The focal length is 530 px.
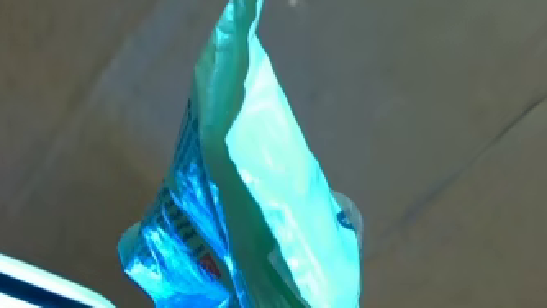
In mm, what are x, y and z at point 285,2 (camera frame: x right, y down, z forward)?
(5, -59, 207)

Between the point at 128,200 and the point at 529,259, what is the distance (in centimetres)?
18.8

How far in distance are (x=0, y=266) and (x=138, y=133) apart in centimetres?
7.9

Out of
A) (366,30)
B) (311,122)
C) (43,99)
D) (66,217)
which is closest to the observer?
(366,30)

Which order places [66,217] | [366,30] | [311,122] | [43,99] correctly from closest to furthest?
[366,30] < [311,122] < [43,99] < [66,217]

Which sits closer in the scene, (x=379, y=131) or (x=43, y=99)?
(x=379, y=131)

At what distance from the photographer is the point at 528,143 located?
0.208 m

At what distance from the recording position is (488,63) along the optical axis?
0.653ft

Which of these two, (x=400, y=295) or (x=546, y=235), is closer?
(x=546, y=235)

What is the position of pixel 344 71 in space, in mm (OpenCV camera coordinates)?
(29, -33, 213)

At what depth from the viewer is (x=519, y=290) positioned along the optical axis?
0.238 meters

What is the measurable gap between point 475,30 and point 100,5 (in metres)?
0.152

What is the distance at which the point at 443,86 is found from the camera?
0.207 meters

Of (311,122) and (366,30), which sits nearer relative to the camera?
(366,30)

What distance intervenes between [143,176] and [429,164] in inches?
5.17

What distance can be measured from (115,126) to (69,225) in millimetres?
63

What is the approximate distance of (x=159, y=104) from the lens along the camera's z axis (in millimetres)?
237

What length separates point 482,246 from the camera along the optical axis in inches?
9.16

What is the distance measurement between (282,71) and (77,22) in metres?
0.090

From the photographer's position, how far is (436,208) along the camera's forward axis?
0.754 ft

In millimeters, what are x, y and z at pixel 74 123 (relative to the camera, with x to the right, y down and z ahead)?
(-91, -14, 250)

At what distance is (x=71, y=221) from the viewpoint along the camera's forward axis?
0.274m

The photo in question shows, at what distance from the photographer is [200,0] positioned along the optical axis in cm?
21.4
